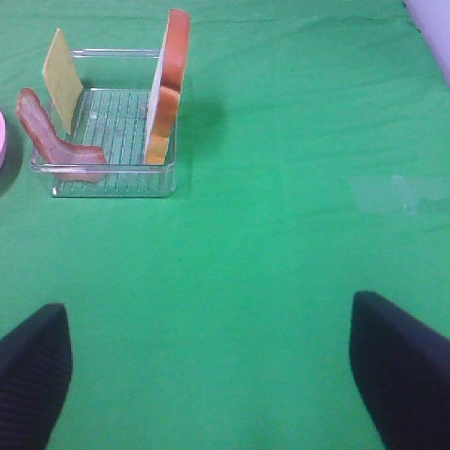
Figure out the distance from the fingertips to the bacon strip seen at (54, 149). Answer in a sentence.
The bacon strip seen at (54, 149) lies roughly 15.1 inches from the fingertips.

